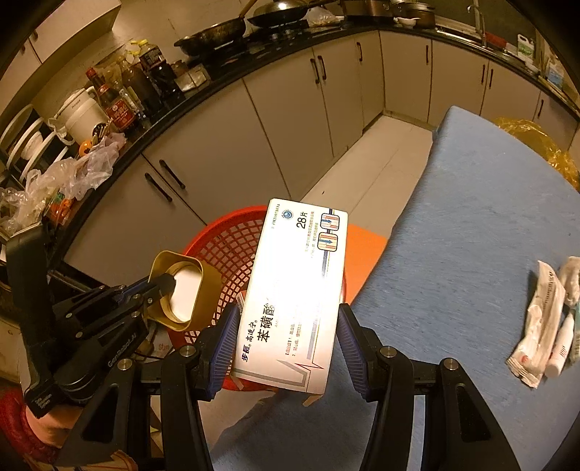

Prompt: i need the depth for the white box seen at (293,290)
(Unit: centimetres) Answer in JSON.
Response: {"estimate_cm": 12.0}

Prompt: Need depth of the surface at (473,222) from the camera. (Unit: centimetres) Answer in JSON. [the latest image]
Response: {"estimate_cm": 19.0}

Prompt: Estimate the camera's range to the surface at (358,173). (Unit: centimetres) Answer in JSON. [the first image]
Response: {"estimate_cm": 119.7}

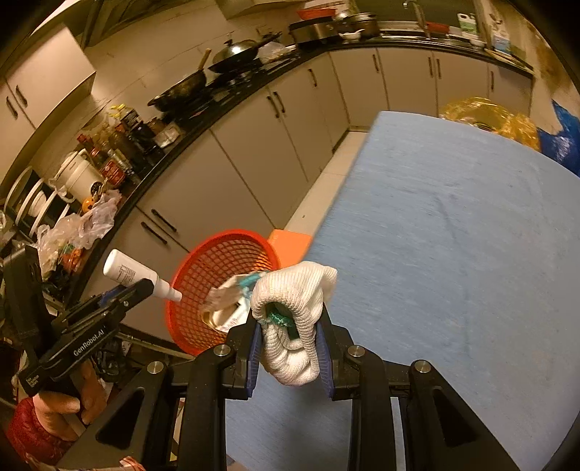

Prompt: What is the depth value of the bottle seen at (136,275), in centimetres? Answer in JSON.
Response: {"estimate_cm": 19.4}

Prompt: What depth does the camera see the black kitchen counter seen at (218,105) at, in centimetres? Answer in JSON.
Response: {"estimate_cm": 74.1}

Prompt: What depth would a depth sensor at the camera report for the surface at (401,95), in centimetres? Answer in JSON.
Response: {"estimate_cm": 110.6}

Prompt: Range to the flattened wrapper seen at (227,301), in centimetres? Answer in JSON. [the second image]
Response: {"estimate_cm": 37.2}

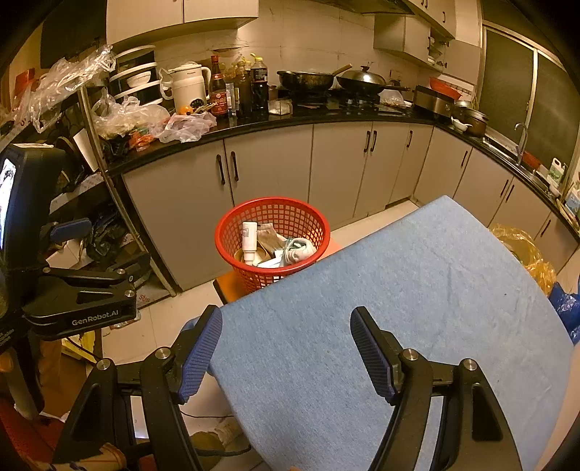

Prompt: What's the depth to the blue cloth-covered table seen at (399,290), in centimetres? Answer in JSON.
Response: {"estimate_cm": 31.8}

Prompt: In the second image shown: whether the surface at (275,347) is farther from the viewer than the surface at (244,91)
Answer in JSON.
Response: {"estimate": false}

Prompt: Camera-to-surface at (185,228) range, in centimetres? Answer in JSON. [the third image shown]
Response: {"estimate_cm": 88.7}

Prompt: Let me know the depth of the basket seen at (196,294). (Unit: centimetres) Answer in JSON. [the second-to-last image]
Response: {"estimate_cm": 39.2}

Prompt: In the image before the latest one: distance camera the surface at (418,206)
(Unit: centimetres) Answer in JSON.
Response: {"estimate_cm": 27.0}

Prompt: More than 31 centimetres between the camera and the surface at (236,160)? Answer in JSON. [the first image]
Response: {"estimate": true}

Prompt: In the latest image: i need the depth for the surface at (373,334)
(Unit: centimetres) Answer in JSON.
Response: {"estimate_cm": 8.8}

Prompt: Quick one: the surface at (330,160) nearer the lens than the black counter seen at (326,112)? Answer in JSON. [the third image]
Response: {"estimate": false}

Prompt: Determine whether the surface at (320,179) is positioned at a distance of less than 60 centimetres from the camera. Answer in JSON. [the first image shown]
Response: {"estimate": false}

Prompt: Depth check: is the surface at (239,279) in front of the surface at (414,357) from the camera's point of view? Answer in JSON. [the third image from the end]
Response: {"estimate": false}

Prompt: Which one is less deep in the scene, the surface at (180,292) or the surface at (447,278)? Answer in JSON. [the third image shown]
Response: {"estimate": "surface at (447,278)"}

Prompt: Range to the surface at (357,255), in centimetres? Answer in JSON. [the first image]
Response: {"estimate_cm": 39.0}

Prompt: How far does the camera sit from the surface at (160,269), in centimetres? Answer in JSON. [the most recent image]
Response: {"estimate_cm": 97.7}

